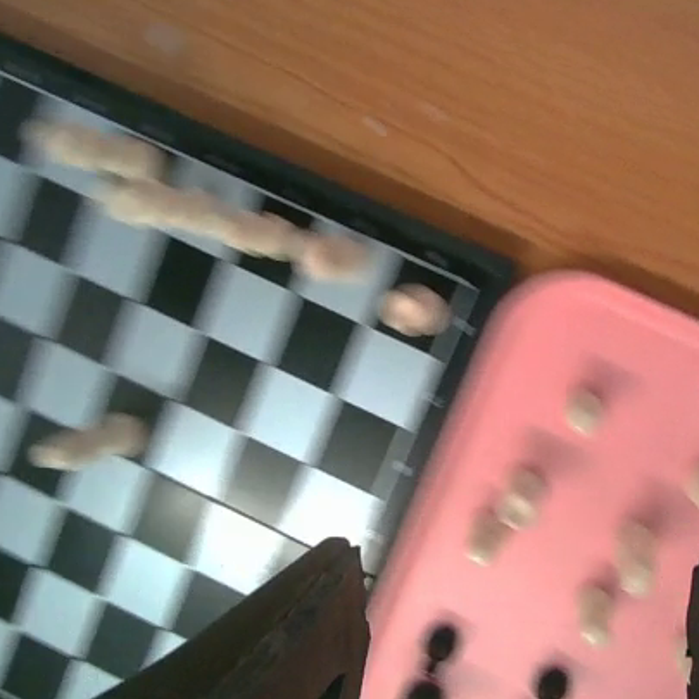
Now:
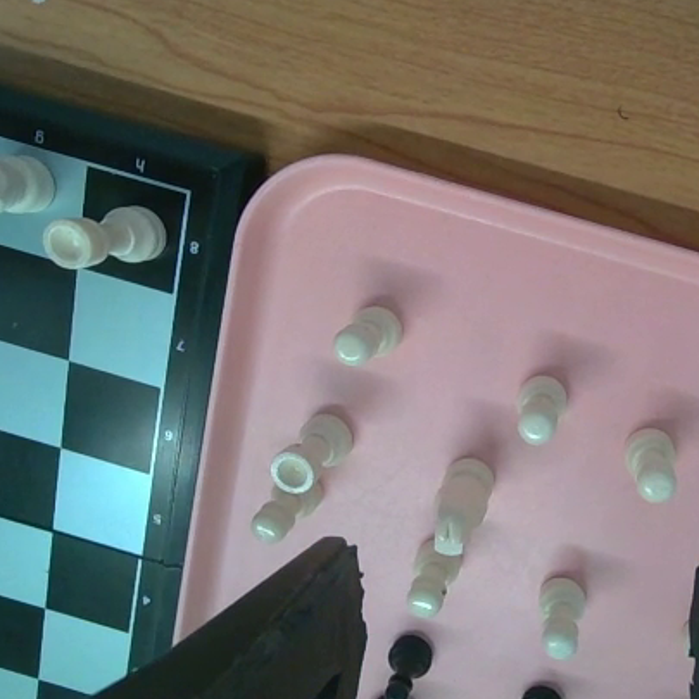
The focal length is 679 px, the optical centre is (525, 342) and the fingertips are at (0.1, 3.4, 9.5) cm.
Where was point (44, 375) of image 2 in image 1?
[321, 407]
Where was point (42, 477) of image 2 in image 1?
[291, 489]
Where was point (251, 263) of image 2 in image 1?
[500, 343]
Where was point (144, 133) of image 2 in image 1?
[445, 237]
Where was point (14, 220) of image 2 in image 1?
[333, 285]
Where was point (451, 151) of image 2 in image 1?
[664, 283]
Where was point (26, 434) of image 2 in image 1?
[293, 453]
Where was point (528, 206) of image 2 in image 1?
out of view
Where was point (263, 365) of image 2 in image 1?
[486, 424]
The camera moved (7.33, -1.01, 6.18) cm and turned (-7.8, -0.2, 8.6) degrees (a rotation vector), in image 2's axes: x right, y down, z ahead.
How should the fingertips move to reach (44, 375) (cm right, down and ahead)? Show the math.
Match in image 1: (321, 407)
Lens distortion: small
Corrected for the turn = (321, 407) rotated by (7.8, 0.2, -8.6) degrees = (330, 344)
Parallax in x = 330 - 44 = 286 px
Pixels from centre = 330 - 525 = -195 px
Depth = (focal length * move right - pixels from centre * move ahead) / parallax = (679 * 7.33 - (-195) * 6.18) / 286 = (4977.07 - (-1205.1)) / 286 = 6182.17 / 286 = 21.6 cm
Right of the camera ≈ -15.6 cm
Down from the camera ≈ 1.1 cm
From the fingertips = (right, down, depth) - fingertips = (-15.6, 1.1, 21.6) - (0.1, 3.4, 9.5) = (-15.7, -2.3, 12.1) cm
Between the fingers? no
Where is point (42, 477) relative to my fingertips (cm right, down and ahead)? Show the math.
Match in image 1: (291, 489)
Lens distortion: small
Corrected for the turn = (291, 489) rotated by (7.8, 0.2, -8.6) degrees = (316, 427)
Parallax in x = 316 - 42 = 274 px
Pixels from centre = 316 - 525 = -209 px
Depth = (focal length * move right - pixels from centre * move ahead) / parallax = (679 * 7.33 - (-209) * 6.18) / 274 = (4977.07 - (-1291.62)) / 274 = 6268.69 / 274 = 22.9 cm
Right of the camera ≈ -16.6 cm
Down from the camera ≈ 4.6 cm
From the fingertips = (right, down, depth) - fingertips = (-16.6, 4.6, 22.9) - (0.1, 3.4, 9.5) = (-16.7, 1.2, 13.4) cm
Between the fingers? no
